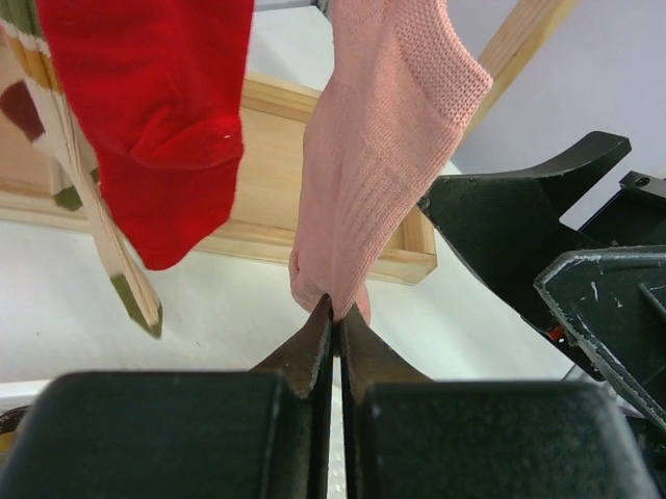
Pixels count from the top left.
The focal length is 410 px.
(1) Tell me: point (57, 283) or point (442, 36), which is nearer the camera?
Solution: Point (442, 36)
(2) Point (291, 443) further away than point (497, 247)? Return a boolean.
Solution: False
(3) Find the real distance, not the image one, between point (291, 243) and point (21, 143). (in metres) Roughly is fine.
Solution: ~0.29 m
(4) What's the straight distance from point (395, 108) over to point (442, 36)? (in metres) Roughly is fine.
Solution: ~0.02 m
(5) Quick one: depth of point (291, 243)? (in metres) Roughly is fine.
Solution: ~0.41 m
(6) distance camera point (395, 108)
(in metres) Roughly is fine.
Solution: ~0.09 m
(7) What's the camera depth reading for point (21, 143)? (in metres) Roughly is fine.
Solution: ~0.41 m
